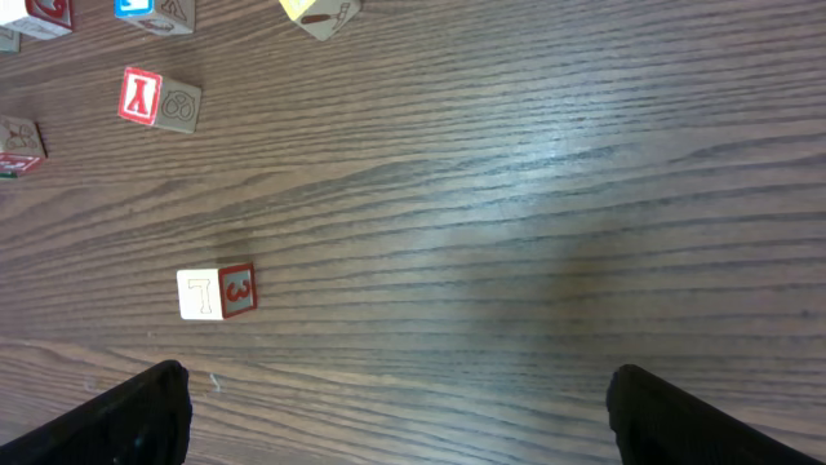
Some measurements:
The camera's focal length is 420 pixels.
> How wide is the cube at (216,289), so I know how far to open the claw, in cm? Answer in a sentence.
To fit around the cube at (216,289), the fingers should spread 2.8 cm.
